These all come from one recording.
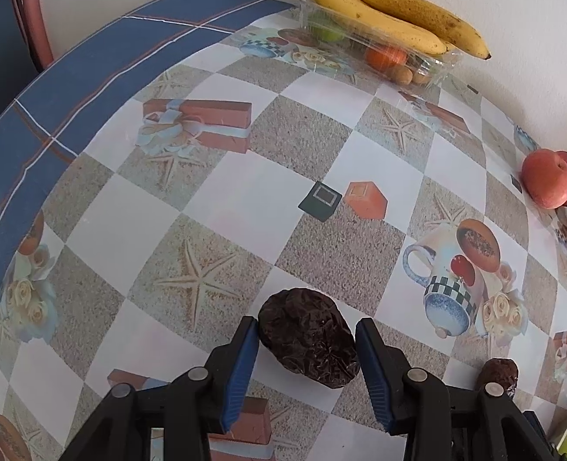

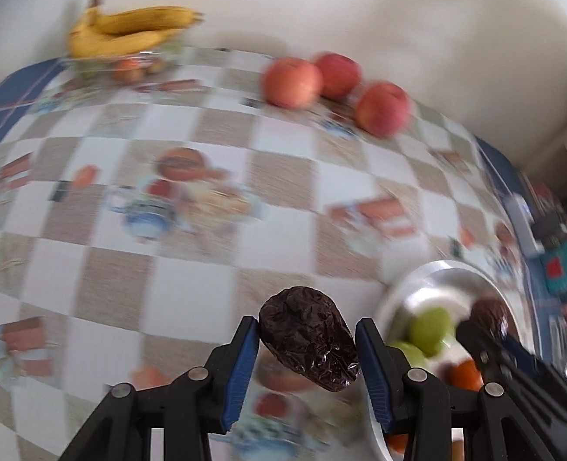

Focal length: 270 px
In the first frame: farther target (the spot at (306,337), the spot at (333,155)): The spot at (333,155).
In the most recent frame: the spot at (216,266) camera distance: 199 mm.
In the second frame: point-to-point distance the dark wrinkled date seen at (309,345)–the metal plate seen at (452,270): 191 mm.
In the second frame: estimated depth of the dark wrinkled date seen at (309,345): 100 mm.
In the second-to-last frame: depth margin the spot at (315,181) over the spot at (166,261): 29 mm.
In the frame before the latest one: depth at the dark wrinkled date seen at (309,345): 95 mm.
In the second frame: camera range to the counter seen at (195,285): 188 mm.
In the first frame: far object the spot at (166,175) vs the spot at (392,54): The spot at (392,54).
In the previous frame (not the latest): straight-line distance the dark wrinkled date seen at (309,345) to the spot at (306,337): 3 mm.
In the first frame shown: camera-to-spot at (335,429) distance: 112 mm.
